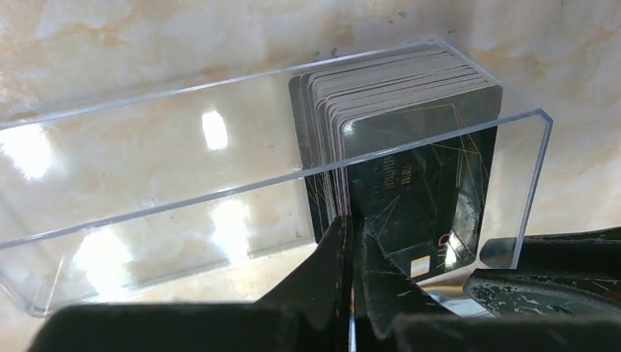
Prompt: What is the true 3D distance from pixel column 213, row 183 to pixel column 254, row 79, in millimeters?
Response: 48

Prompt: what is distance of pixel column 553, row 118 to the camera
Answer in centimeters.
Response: 19.6

